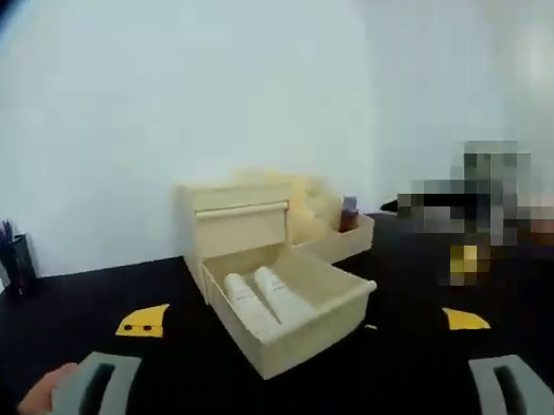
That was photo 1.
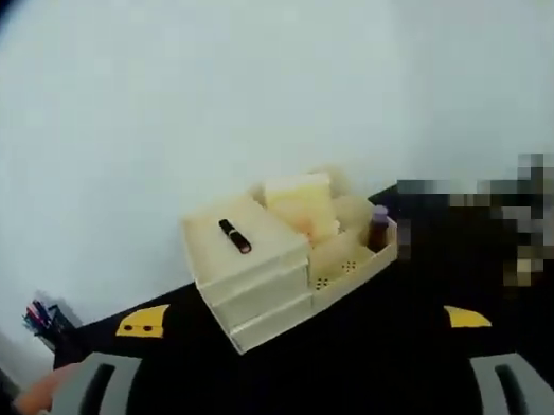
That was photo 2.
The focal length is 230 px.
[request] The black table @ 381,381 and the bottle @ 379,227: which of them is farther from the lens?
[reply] the bottle
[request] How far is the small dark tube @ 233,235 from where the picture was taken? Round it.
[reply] roughly 31 cm
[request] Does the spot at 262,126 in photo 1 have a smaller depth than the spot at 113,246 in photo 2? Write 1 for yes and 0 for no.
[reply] 0
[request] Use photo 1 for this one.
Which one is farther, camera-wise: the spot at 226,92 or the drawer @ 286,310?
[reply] the spot at 226,92
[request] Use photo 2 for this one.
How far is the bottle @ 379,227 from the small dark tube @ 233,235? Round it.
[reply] roughly 24 cm
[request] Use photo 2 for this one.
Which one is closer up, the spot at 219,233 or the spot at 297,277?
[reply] the spot at 297,277
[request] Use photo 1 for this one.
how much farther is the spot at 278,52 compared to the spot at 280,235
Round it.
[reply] roughly 18 cm
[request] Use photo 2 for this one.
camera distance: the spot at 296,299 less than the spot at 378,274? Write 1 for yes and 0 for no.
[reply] 1
